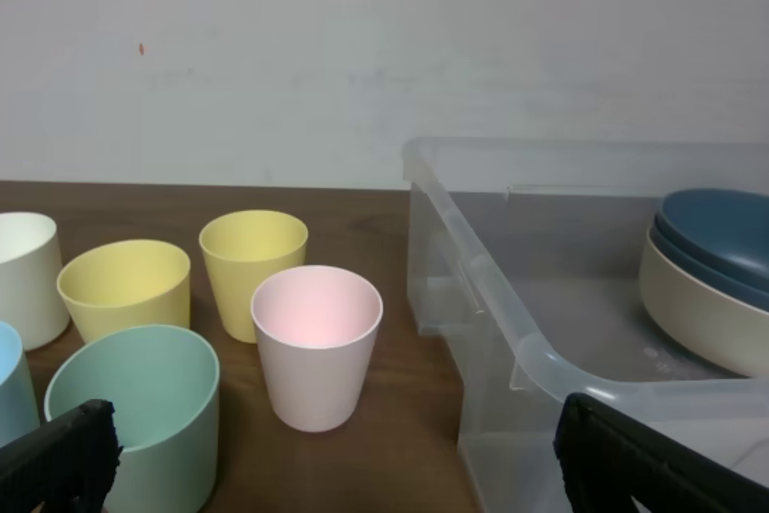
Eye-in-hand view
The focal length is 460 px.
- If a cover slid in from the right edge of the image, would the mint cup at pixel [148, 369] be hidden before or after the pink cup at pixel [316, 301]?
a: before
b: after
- b: after
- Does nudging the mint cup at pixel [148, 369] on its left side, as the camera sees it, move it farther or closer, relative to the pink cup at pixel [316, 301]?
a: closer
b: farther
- a: closer
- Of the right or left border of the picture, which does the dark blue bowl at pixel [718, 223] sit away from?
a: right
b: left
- b: left
